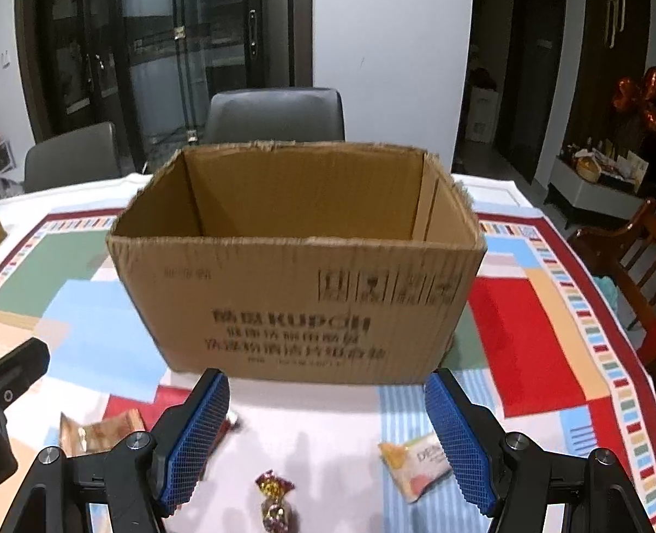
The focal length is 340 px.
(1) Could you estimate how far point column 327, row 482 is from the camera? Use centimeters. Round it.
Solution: 20
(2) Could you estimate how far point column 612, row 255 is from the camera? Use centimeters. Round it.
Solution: 57
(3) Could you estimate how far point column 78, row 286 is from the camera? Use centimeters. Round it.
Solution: 36
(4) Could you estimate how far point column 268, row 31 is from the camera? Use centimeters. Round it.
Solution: 110
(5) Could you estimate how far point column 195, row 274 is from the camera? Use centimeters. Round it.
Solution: 19
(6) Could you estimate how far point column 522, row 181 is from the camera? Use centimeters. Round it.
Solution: 243
